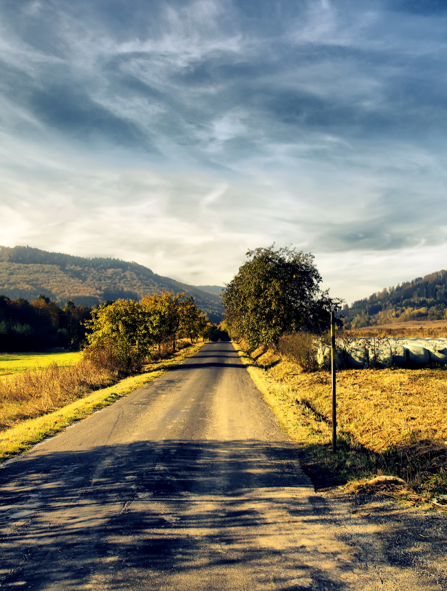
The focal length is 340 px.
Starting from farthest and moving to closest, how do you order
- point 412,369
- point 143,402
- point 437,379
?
point 412,369 > point 437,379 > point 143,402

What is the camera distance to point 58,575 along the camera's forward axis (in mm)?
3638

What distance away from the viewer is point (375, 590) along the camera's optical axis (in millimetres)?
3205

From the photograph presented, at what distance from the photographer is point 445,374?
1810cm

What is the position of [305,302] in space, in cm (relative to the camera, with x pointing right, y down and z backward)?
(611, 60, -2522)

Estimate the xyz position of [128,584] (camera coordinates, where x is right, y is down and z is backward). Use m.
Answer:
(-0.98, 2.98, -3.43)

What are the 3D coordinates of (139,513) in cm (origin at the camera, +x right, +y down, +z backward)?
(-122, 320, -492)

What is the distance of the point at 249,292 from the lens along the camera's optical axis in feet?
82.4

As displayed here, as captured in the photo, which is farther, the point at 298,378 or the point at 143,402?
the point at 298,378

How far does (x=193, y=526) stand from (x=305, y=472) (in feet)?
8.92

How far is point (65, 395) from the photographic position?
49.4ft

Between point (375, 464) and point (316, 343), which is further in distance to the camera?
point (316, 343)

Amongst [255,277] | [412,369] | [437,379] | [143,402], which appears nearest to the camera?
[143,402]

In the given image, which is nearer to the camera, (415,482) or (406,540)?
(406,540)

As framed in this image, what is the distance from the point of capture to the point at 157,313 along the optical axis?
29525mm

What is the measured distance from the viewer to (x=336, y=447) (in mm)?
7452

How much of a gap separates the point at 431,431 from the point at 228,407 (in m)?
6.63

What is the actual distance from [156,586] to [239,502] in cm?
208

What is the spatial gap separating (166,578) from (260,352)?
120 feet

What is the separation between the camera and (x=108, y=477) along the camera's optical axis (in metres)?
6.31

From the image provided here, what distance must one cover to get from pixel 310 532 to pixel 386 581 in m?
1.14

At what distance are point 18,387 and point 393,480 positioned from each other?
16007 millimetres

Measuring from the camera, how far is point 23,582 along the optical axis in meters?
3.56
